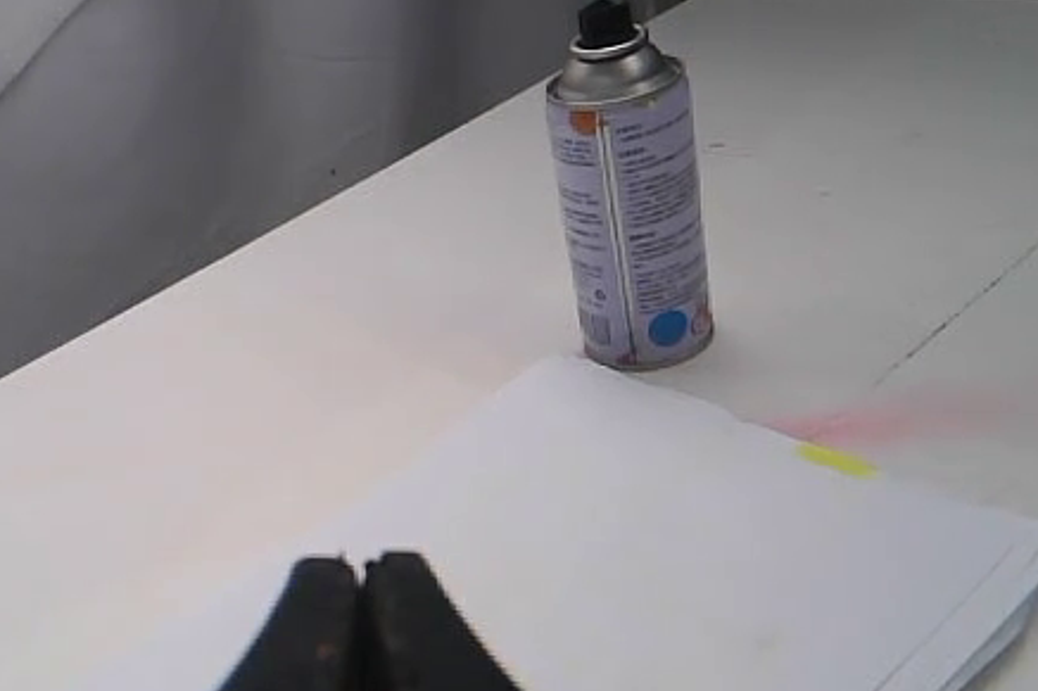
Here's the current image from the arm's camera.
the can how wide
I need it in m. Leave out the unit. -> 0.059
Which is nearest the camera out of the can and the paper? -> paper
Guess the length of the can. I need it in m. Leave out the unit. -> 0.163
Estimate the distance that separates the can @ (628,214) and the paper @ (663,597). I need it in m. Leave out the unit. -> 0.169
